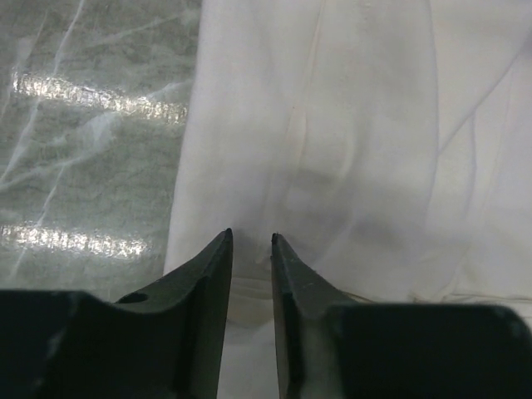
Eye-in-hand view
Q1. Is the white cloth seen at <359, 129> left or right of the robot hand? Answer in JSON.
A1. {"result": "right"}

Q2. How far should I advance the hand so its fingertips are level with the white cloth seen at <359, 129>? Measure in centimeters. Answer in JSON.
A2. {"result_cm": 6}

